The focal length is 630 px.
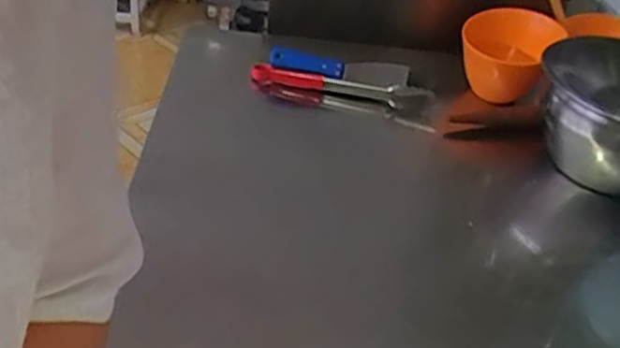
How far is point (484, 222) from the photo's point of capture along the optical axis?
3.199 ft

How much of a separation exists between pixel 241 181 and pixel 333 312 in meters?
0.35

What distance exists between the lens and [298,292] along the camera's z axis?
1.36 m

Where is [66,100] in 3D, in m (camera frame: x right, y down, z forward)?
(-0.098, -0.029, 0.251)

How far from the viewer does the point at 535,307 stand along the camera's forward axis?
93.3 cm

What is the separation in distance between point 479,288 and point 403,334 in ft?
0.70

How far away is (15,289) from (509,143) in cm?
77.0

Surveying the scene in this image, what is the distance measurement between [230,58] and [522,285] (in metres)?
0.76

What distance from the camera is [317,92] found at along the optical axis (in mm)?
984

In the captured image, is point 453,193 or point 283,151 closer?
point 453,193

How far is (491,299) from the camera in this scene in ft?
3.26

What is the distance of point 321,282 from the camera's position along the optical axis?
1310 millimetres

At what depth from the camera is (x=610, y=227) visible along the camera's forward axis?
801mm

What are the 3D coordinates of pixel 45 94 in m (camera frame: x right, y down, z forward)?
(-0.102, -0.031, 0.241)

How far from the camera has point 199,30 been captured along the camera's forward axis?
53.45 inches

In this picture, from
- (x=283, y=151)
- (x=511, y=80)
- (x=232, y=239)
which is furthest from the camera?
(x=232, y=239)

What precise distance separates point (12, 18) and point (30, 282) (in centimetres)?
12.5

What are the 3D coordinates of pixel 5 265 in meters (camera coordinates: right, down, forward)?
(-0.127, 0.038, 0.262)

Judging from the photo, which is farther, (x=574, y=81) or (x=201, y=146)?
(x=201, y=146)

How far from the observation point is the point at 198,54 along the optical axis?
1362 mm

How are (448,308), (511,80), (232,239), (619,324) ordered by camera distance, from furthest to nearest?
(232,239), (448,308), (511,80), (619,324)

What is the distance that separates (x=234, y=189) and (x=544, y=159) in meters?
0.71
